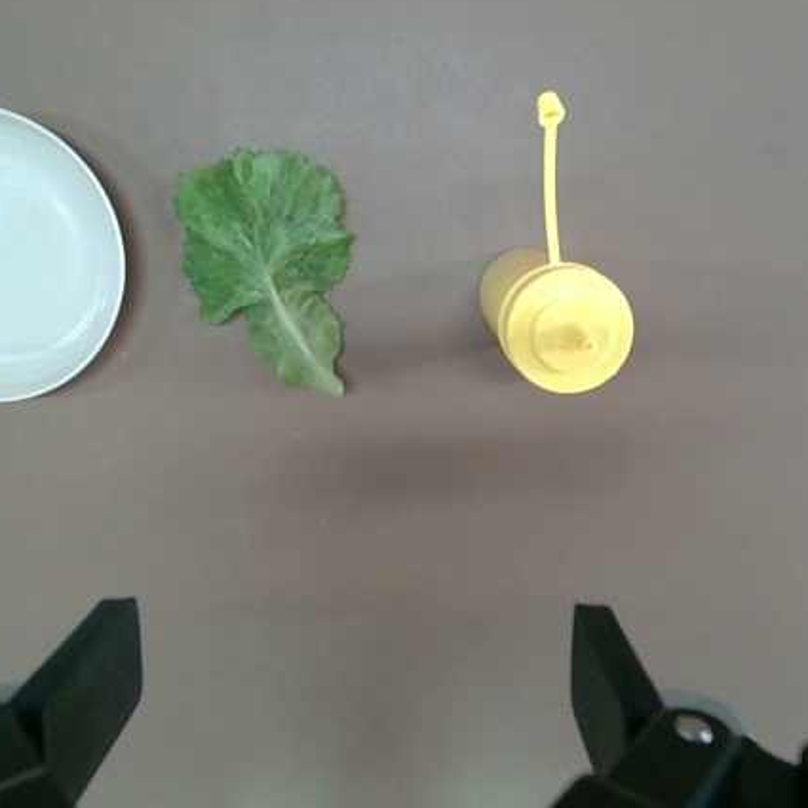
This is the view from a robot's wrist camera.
(1) Does the lettuce leaf have a width below 7 cm? Reply YES or NO.
Solution: NO
(2) From the camera's view, to reach the yellow squeeze bottle, which way must the lettuce leaf travel horizontally?
Solution: right
